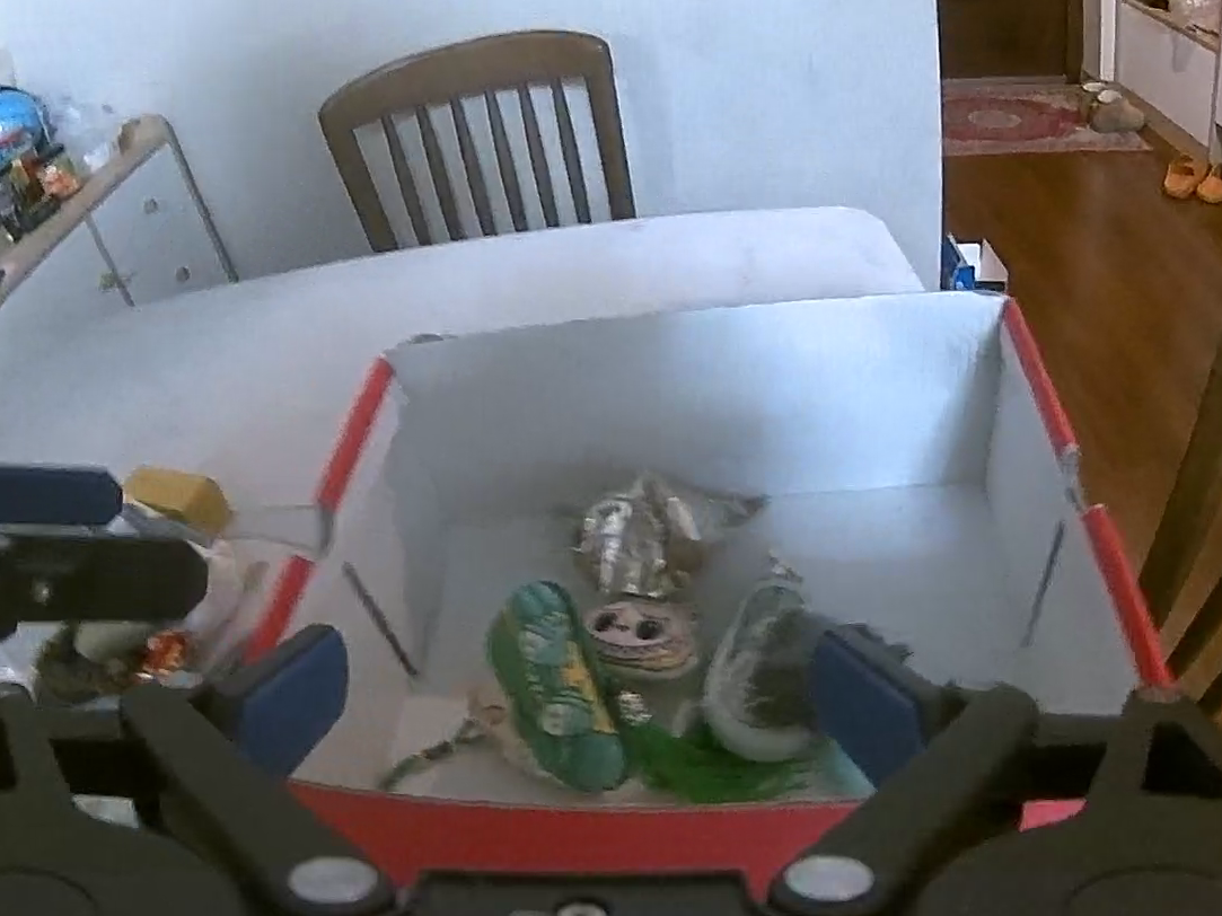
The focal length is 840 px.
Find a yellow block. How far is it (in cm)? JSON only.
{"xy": [181, 498], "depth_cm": 45.5}
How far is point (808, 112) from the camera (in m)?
1.248
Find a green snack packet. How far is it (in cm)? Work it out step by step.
Position in the image: (553, 684)
Edge pixels: (507, 711), (599, 676)
Apparent size = √((599 - 507)² + (711 - 676)²) = 98 px
Physical size ≈ 3.6 cm
Depth = focal length × physical size / apparent size = 840 × 3.6 / 98 = 30.9 cm
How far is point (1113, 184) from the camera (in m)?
2.010
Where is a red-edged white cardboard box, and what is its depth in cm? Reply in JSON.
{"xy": [1033, 396], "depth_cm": 28.3}
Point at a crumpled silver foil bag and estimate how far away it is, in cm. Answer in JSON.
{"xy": [643, 526], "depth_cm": 33.6}
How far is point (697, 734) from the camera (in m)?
0.308
